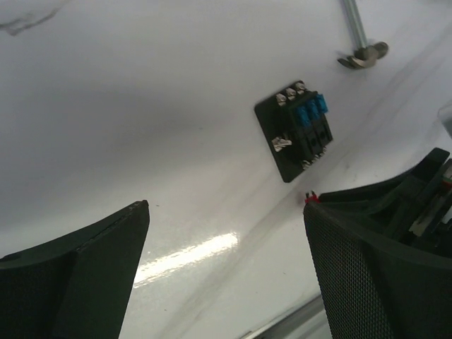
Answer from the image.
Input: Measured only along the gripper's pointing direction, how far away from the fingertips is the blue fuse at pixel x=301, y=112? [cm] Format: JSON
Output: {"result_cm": 12.2}
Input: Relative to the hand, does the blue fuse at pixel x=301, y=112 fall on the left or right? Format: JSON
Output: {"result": "right"}
